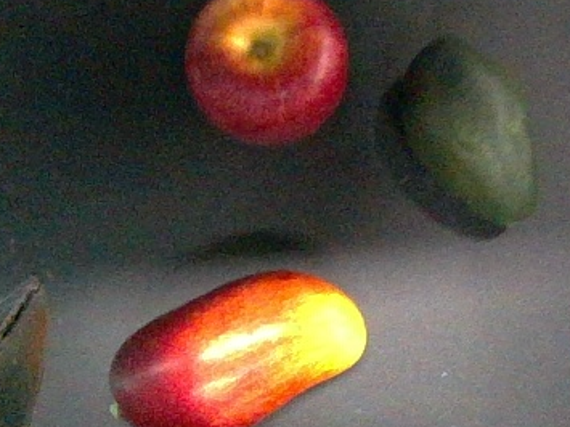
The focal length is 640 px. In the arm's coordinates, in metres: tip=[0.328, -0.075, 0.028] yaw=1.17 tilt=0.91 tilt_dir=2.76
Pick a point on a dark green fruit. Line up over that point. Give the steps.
Dark green fruit: pixel (464, 134)
Spot straight below the gripper: (283, 380)
Gap right in the image ≈ 0.087 m
Gap up in the image ≈ 0.113 m
Image right, in the arm's axes = (cos(yaw), sin(yaw)) = (cos(1.17), sin(1.17)) = (0.390, 0.921)
Image up, in the arm's axes = (-sin(yaw), cos(yaw)) = (-0.921, 0.390)
Move = gap right * image right + gap up * image up = 0.087 * (0.390, 0.921) + 0.113 * (-0.921, 0.390) = (-0.070, 0.124) m
Target = tip + move = (0.328, -0.075) + (-0.070, 0.124) = (0.258, 0.049) m
Length of the move = sqrt((-0.070)^2 + 0.124^2) = 0.142 m
Lined up before moving (within 0.02 m)? 0.142 >= 0.02, so no
